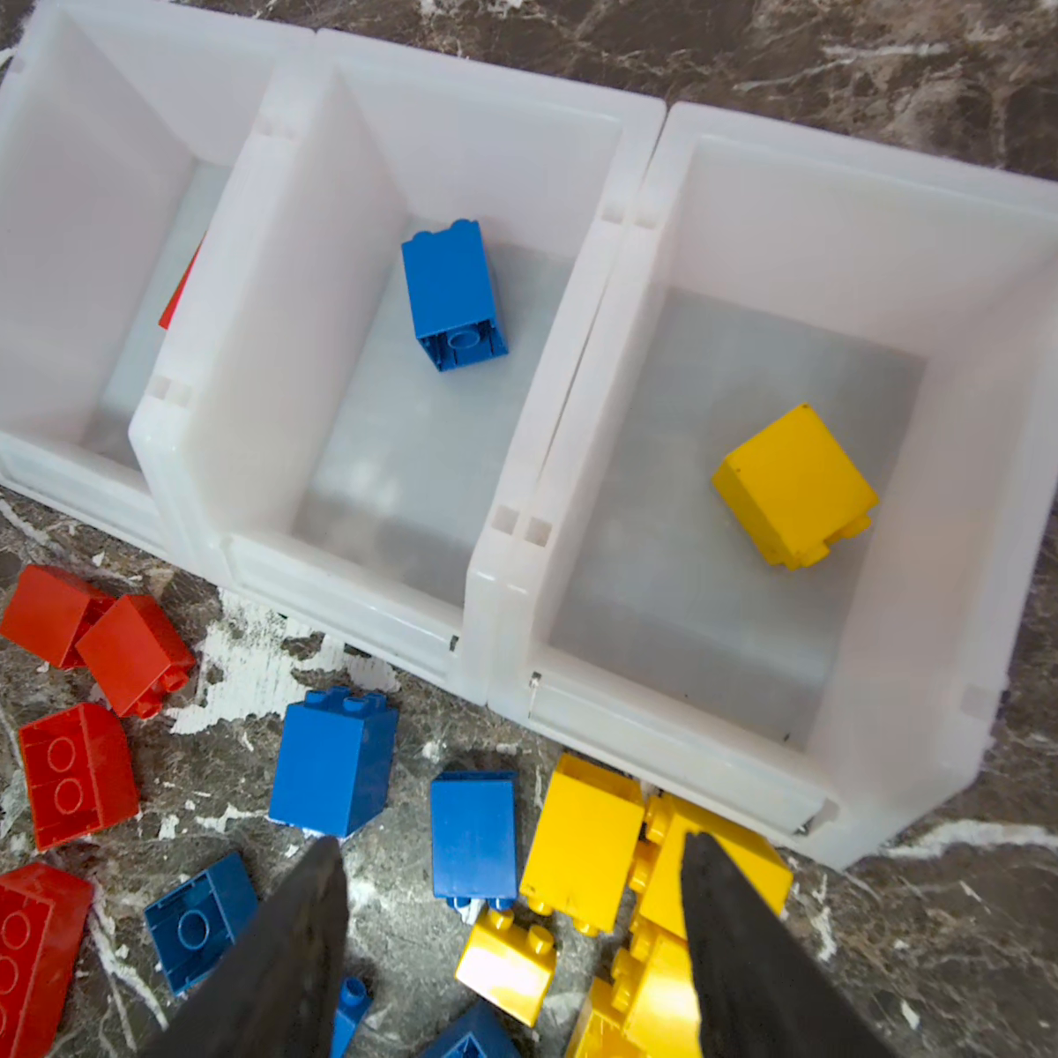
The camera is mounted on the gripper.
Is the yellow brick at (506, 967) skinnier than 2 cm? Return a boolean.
false

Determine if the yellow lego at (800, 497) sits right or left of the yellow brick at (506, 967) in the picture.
right

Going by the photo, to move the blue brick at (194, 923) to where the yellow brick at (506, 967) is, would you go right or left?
right

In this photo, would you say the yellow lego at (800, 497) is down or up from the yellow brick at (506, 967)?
up

